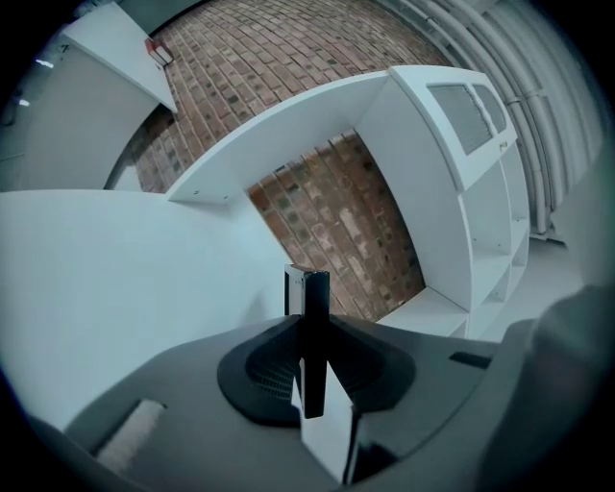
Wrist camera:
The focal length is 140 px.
Find the distance between point (220, 218) and the camera. Use a full sentence.
In this image, the depth of point (220, 218) is roughly 34.8 cm.
How far is point (320, 184) from point (343, 278)? Use a full sentence.
The distance of point (320, 184) from point (343, 278) is about 36.8 cm.
Okay, point (320, 184) versus point (256, 173): which one's closer to the camera? Use a full sentence.
Between point (320, 184) and point (256, 173), the lens is nearest to point (256, 173).
What's the range from the camera to point (329, 179)? Use a full sentence.
From where the picture was taken, point (329, 179) is about 48.3 cm away.
